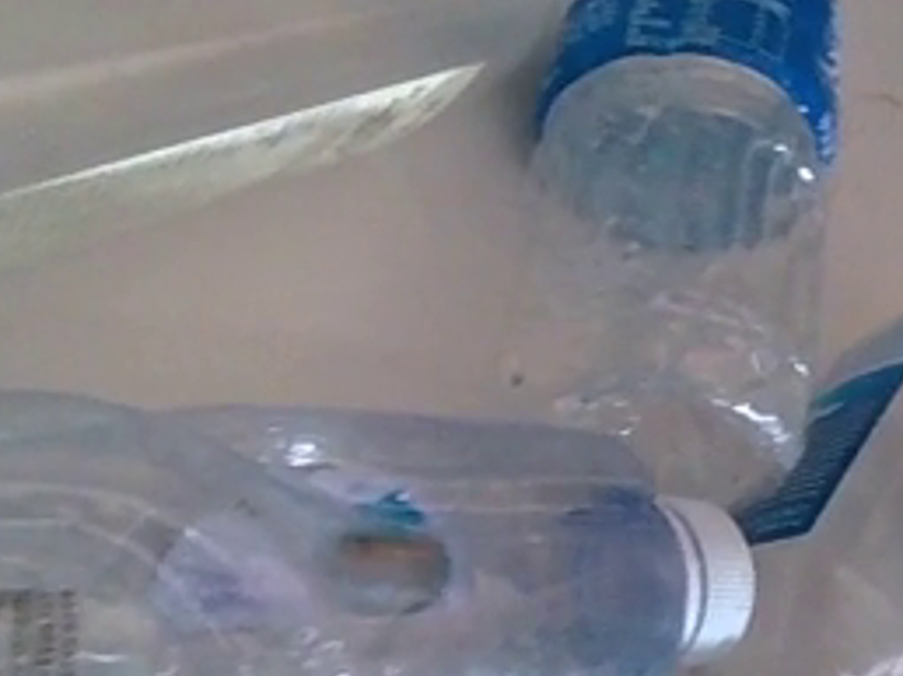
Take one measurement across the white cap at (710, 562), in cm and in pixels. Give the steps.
True size ~ 2.6 cm
Endpoints: (701, 503), (724, 648)
Size in pixels = sqrt((724 - 701)**2 + (648 - 503)**2) = 147 px
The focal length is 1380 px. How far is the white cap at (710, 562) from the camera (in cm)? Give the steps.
Distance = focal length * true size / size in pixels = 1380 * 2.6 / 147 = 24.4 cm
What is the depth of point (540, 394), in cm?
25.1
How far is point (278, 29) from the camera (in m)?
0.214
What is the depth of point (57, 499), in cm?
16.5
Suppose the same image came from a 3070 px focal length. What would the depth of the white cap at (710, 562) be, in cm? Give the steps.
Distance = focal length * true size / size in pixels = 3070 * 2.6 / 147 = 54.3 cm
